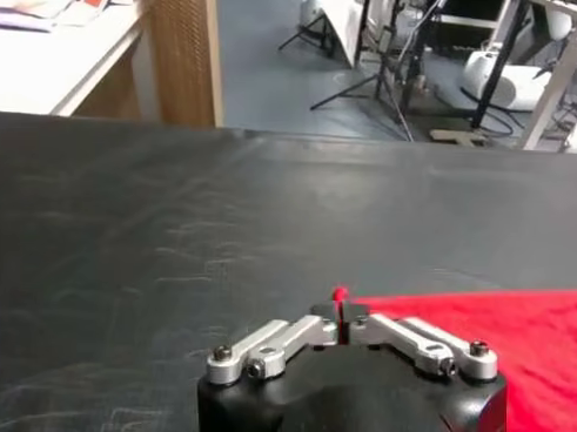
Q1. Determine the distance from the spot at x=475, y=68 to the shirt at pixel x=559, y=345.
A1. approximately 9.2 ft

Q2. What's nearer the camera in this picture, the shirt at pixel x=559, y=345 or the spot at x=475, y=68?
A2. the shirt at pixel x=559, y=345

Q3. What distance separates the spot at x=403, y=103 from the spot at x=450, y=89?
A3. approximately 2.8 ft

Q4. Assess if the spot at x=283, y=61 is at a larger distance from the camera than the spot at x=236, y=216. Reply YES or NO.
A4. YES

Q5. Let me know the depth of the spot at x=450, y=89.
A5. approximately 8.9 ft

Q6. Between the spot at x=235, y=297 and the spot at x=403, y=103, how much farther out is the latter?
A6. approximately 6.2 ft

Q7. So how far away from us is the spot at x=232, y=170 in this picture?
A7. approximately 1.0 ft

